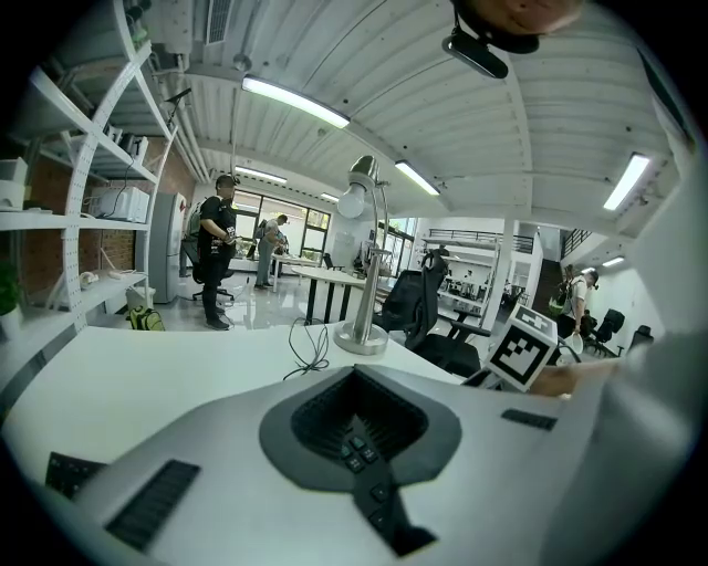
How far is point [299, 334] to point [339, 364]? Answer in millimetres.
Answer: 143
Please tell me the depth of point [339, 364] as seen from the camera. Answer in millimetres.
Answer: 324
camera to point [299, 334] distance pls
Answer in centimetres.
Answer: 40.8
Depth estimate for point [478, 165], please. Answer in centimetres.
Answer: 214.3
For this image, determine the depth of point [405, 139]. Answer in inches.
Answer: 83.8
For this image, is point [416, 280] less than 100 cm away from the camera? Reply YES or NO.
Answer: NO
